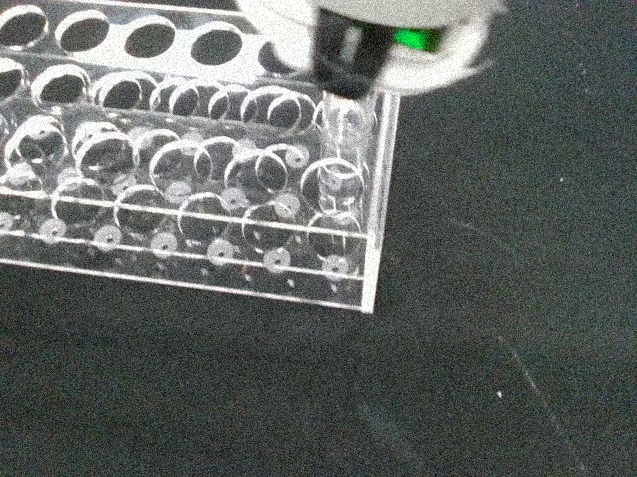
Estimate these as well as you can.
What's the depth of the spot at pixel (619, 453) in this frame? 8.5 inches
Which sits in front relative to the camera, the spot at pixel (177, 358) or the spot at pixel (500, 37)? the spot at pixel (177, 358)
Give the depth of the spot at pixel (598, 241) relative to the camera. 9.9 inches
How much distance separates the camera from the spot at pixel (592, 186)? 10.3 inches
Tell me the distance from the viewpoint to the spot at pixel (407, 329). 9.3 inches
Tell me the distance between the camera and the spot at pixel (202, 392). 8.9 inches
